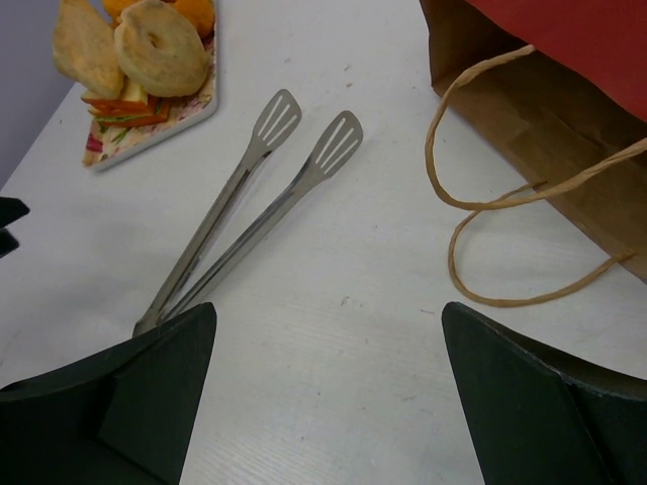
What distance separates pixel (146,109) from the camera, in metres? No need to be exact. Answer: 0.48 m.
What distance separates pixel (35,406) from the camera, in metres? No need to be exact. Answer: 0.06 m.
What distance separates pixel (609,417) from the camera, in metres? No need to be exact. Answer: 0.06 m.
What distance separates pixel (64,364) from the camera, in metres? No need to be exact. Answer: 0.39 m.
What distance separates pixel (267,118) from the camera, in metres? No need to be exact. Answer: 0.43 m.
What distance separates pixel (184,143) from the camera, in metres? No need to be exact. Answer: 0.48 m.
